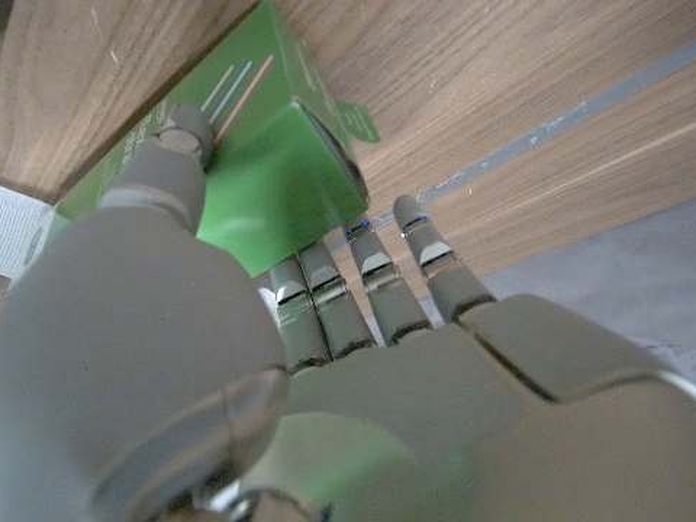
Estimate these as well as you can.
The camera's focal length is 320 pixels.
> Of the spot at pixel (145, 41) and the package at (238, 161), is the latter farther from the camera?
No
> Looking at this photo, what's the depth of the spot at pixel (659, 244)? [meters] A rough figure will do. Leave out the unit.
0.43
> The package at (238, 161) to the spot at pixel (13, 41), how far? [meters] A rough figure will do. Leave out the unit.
0.14
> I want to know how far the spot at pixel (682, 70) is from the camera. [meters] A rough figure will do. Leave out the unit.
0.25
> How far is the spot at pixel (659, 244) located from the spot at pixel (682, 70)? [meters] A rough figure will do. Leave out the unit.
0.25
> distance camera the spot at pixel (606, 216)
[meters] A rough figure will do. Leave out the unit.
0.42
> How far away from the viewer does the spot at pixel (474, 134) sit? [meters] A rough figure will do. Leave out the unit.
0.26
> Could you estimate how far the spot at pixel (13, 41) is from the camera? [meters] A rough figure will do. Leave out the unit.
0.14
